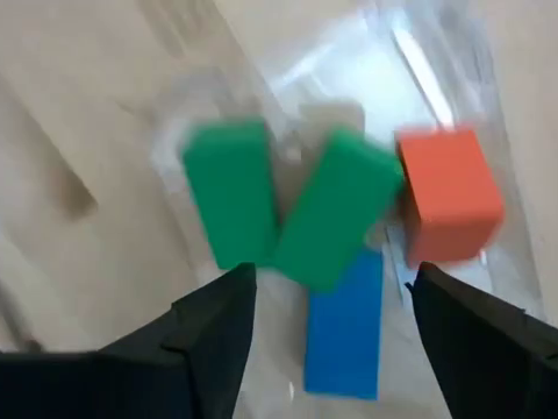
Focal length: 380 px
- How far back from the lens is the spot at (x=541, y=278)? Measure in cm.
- About 15.5 cm.
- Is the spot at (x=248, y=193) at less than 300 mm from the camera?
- Yes
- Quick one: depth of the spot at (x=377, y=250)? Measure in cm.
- Maybe 15.4 cm.
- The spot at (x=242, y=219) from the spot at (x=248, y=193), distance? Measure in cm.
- Somewhere around 1.1 cm.
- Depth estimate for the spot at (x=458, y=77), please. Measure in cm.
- 14.4 cm from the camera.
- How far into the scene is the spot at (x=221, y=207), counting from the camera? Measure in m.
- Roughly 0.145 m.
